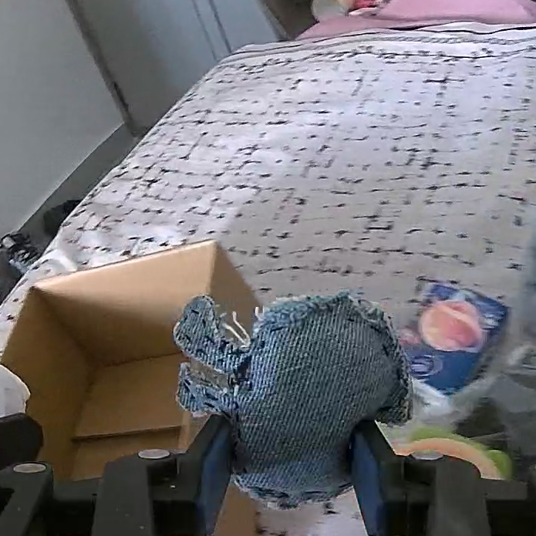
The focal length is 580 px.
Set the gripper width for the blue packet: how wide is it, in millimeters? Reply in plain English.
The estimated width of the blue packet is 49 millimetres.
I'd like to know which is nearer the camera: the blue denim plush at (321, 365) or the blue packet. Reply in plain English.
Depth-wise, of the blue denim plush at (321, 365) and the blue packet, the nearer is the blue denim plush.
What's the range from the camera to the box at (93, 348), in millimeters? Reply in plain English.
The camera sees the box at (93, 348) at a depth of 423 millimetres.
